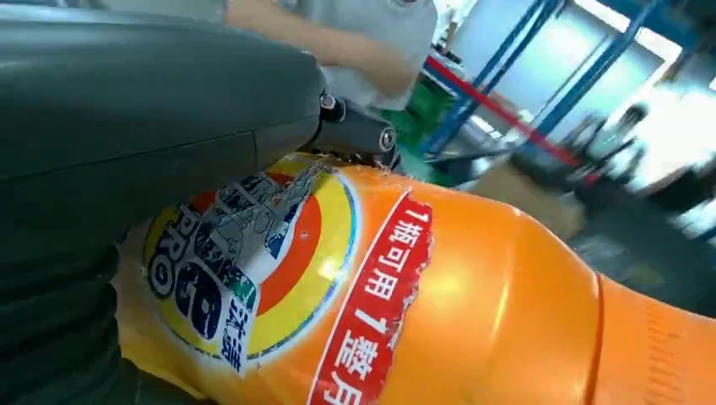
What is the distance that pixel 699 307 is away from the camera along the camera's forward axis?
2.416 ft

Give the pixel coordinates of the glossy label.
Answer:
(253,269)
